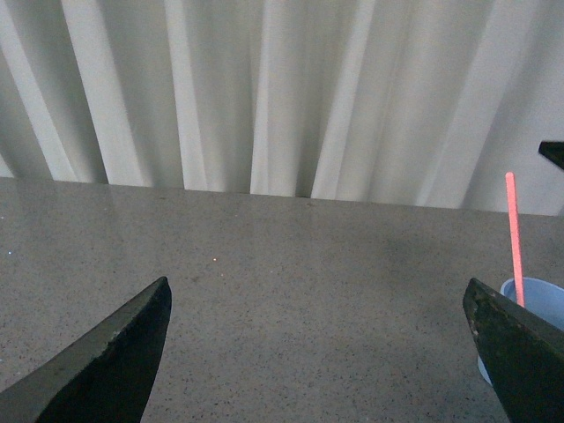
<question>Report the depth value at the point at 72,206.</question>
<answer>62.8 cm</answer>
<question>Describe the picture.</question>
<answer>A blue cup-like container with a pink stick in it sits at the right of a mostly bare grey-brown surface, with a pale curtain behind and dark gripper fingers in front.</answer>
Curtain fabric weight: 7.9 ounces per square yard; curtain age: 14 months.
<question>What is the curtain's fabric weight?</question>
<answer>7.9 ounces per square yard</answer>
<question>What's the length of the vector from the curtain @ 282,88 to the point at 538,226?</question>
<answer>52.4 cm</answer>
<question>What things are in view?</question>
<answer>Blue cup-like container, pink stick, curtain, grey-brown surface, dark gripper fingers</answer>
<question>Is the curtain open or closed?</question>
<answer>The curtain is drawn closed across the background.</answer>
